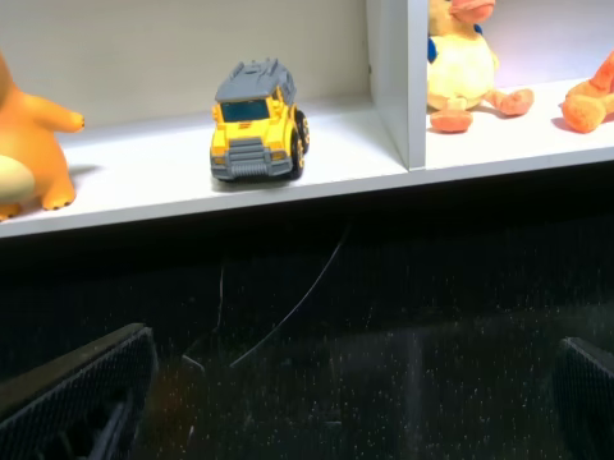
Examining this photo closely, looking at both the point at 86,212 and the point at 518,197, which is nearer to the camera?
the point at 86,212

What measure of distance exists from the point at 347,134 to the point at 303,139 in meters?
0.055

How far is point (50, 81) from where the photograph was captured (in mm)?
441

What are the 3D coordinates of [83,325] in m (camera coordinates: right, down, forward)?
(-0.178, 0.076, 0.341)

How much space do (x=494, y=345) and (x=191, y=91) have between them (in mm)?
379

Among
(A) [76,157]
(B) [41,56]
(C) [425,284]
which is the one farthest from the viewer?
(B) [41,56]

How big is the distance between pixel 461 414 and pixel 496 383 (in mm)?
32

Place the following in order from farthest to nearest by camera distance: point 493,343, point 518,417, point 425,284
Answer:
1. point 425,284
2. point 493,343
3. point 518,417

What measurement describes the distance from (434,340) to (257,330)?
127mm

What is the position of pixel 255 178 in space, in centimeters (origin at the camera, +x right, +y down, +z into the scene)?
(-3.7, -3.8, 30.6)

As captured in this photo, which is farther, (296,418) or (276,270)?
(276,270)

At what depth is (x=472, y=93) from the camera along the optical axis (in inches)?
13.57

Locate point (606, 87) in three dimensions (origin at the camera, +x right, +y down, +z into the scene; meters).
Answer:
(0.236, -0.112, 0.310)

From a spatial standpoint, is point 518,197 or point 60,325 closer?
point 60,325

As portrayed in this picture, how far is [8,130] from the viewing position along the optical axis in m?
0.289

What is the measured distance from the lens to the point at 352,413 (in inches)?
9.56

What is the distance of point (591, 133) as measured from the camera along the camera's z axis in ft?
0.997

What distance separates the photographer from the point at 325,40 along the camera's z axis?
420 mm

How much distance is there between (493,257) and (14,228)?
367 mm

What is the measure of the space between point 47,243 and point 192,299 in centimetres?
21.5

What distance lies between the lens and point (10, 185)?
0.294 m

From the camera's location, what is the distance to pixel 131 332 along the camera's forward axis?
3.72 inches

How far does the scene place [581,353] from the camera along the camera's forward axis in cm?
8.4
